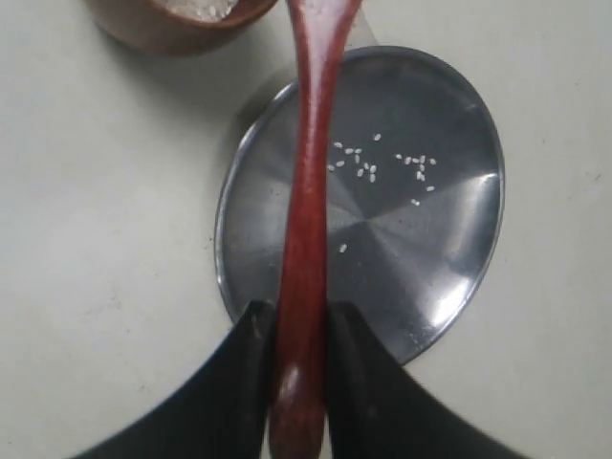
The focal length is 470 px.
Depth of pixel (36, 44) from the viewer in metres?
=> 0.195 meters
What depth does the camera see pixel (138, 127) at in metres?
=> 0.220 meters
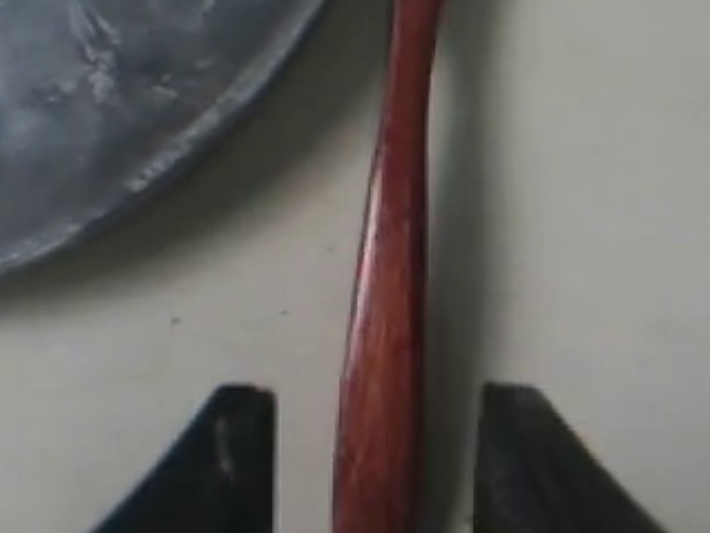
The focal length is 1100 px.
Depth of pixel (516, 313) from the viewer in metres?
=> 0.194 meters
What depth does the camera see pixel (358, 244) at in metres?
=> 0.198 meters
